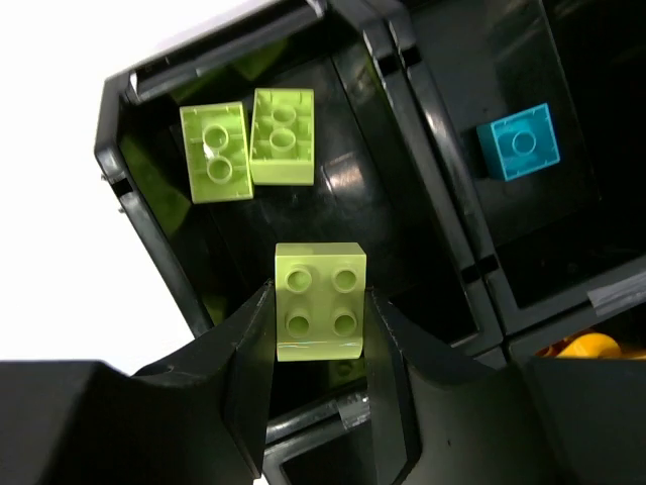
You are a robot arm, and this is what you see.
(1) how about the surface at (383, 58), is it farther than 0.33 m from the camera
Solution: no
(2) For my depth test, please say which of the surface at (248, 353) and the surface at (574, 340) is the farther object.
Solution: Looking at the surface at (248, 353) and the surface at (574, 340), the one further back is the surface at (574, 340).
(3) what is distance of the surface at (216, 152) to the camera
Solution: From where the picture was taken, the surface at (216, 152) is about 0.202 m away.
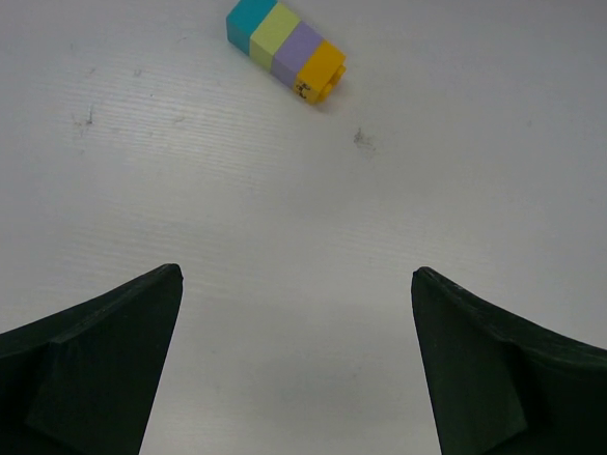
(4) how about the surface at (329, 369), is it farther than 0.15 m from the camera
Solution: yes
(5) For my depth test, please say which of the surface at (528, 345) and the surface at (123, 231) is the farther object.
Solution: Looking at the surface at (528, 345) and the surface at (123, 231), the one further back is the surface at (123, 231).
(6) what is distance of the surface at (58, 405) to the camera
Solution: From where the picture was taken, the surface at (58, 405) is about 0.080 m away.
